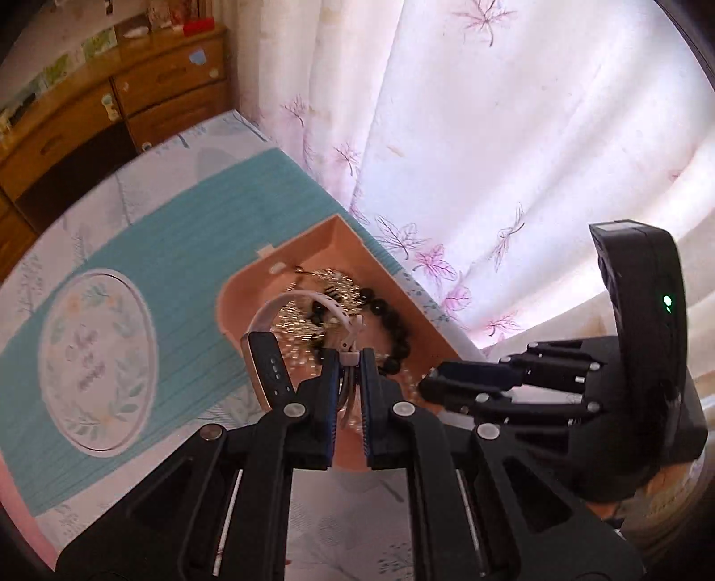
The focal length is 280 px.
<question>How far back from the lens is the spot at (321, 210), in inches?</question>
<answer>It's 11.7 in away.</answer>
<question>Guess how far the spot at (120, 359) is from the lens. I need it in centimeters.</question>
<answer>Its depth is about 19.0 cm.</answer>
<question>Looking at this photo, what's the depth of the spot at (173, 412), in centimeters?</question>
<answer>Somewhere near 18.5 cm.</answer>
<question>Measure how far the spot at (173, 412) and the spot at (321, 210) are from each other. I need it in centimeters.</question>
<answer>The distance is about 25.7 cm.</answer>
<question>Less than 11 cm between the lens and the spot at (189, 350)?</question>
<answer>No</answer>
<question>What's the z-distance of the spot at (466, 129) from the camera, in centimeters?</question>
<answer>Estimated at 24.6 cm.</answer>
